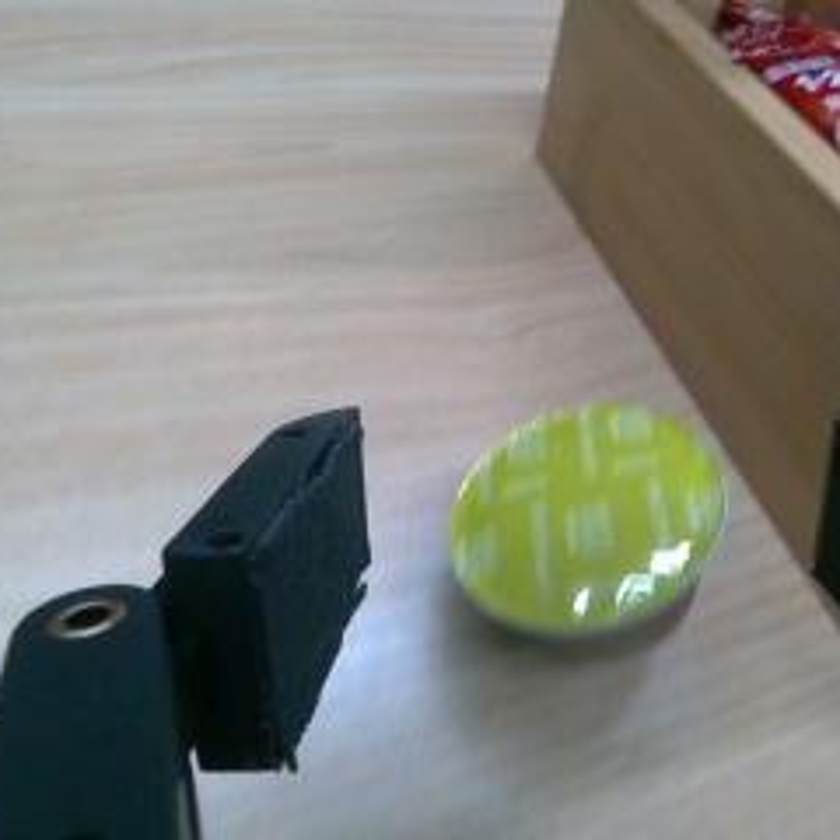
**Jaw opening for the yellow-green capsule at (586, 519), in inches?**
About 2.1 inches

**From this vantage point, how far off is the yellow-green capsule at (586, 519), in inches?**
About 5.5 inches

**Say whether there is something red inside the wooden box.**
Yes, there is.

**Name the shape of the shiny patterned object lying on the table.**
Round, like a disc

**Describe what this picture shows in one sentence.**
A black gripper is over a light wood-grain surface with a shiny yellow-green round object on it, next to a wooden box holding something in a red wrapper.

